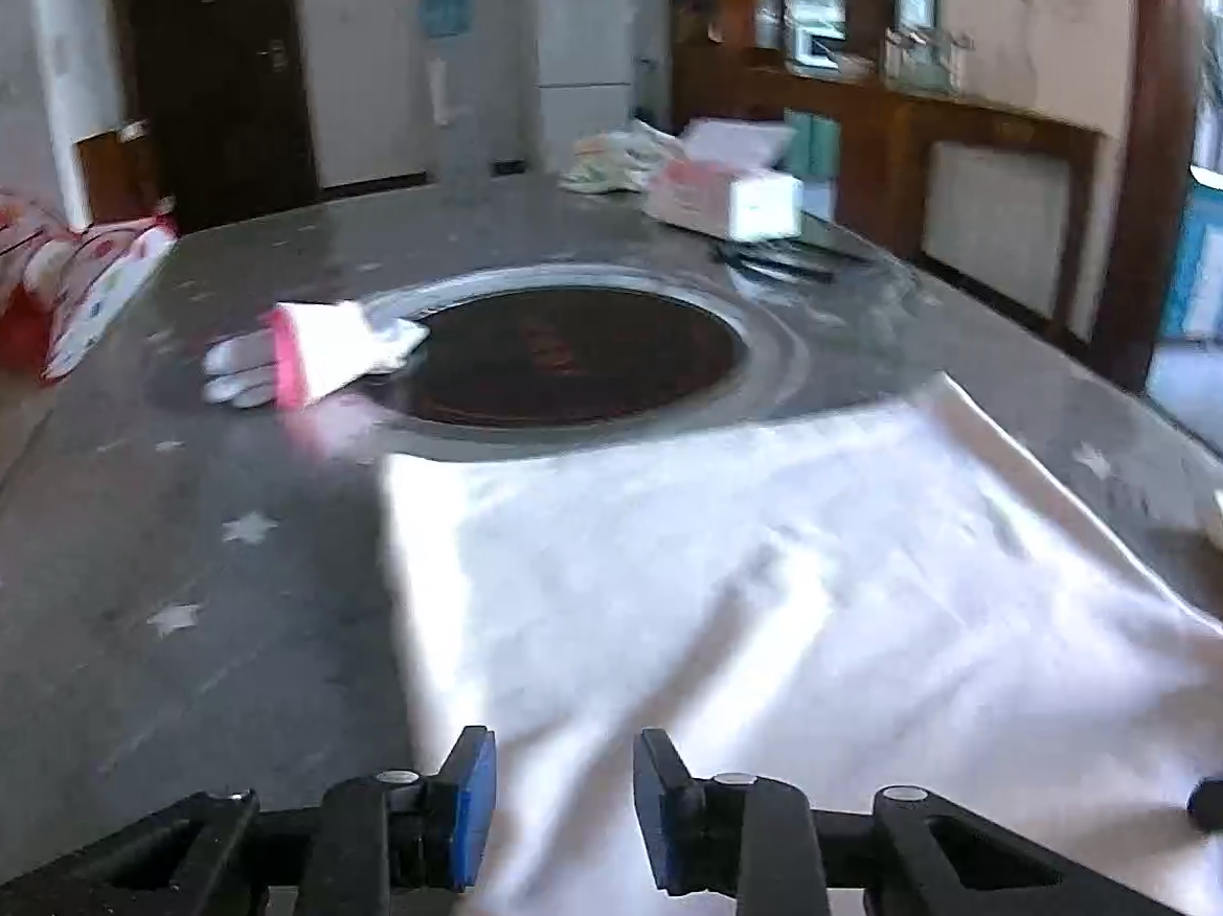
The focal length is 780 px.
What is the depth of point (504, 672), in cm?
21.6
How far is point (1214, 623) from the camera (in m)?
0.214
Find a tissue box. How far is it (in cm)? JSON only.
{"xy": [711, 197], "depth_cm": 56.7}
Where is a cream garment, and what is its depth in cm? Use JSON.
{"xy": [851, 603], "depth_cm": 23.6}
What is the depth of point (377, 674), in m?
0.227
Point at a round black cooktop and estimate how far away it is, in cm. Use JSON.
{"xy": [578, 352], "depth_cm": 40.2}
